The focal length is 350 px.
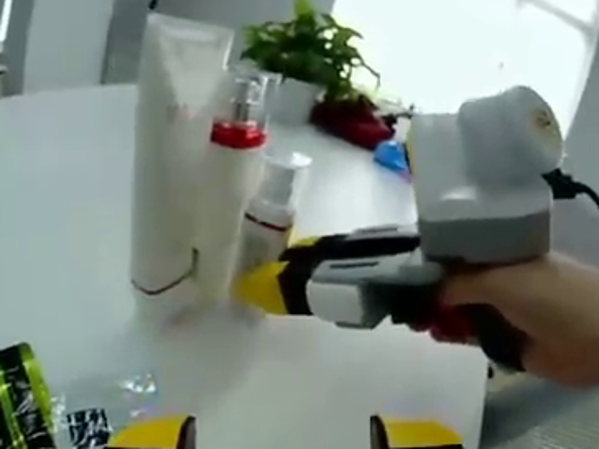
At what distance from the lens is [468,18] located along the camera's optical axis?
172.8 centimetres

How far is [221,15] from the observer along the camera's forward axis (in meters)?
2.345

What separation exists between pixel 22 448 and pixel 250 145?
0.215 meters

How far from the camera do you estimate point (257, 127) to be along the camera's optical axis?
0.210 meters

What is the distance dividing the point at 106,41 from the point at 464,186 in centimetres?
303.2

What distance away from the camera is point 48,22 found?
1649 mm

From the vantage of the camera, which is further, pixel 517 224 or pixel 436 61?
pixel 436 61

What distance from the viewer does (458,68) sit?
1.876 meters

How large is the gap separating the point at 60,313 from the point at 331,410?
19.5 cm

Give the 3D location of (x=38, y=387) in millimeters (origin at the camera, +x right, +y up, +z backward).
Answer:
(-146, -87, -139)

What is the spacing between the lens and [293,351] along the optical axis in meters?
0.233

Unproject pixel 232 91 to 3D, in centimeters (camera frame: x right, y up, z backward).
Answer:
(-3.7, 7.9, -19.1)

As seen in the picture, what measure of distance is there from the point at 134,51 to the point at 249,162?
3.218 metres

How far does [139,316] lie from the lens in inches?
8.45

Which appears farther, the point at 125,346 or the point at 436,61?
the point at 436,61

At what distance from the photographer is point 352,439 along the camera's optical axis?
0.179 m

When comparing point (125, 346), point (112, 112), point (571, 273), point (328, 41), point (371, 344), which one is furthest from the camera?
point (328, 41)

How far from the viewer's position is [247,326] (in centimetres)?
24.1

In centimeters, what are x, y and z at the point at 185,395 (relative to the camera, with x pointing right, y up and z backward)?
(-6.5, -9.7, -17.5)

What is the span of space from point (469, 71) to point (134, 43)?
2707 mm

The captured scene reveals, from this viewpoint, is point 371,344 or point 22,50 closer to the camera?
point 371,344

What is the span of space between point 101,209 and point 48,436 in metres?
0.248

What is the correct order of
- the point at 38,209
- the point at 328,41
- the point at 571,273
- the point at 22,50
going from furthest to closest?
the point at 22,50, the point at 328,41, the point at 38,209, the point at 571,273
